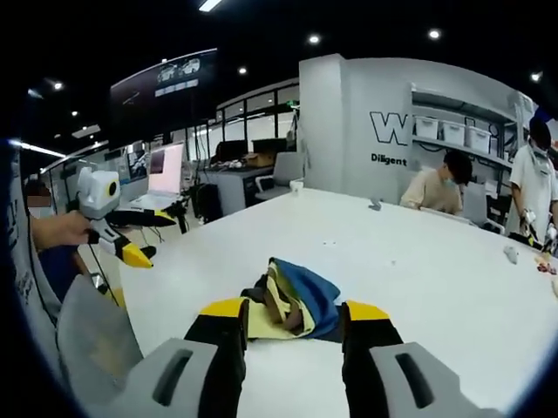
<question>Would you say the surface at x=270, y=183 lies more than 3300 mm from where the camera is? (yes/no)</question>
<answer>No.</answer>
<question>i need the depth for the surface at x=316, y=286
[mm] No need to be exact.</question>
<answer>331 mm.</answer>
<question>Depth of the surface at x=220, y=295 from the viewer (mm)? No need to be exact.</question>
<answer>388 mm.</answer>
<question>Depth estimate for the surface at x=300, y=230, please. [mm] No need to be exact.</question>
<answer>699 mm.</answer>
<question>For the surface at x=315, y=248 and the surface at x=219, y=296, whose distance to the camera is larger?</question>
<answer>The surface at x=315, y=248.</answer>
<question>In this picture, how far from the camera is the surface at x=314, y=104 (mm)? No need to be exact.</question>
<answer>2350 mm.</answer>
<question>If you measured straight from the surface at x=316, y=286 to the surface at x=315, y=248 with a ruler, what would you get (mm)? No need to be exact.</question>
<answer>246 mm.</answer>
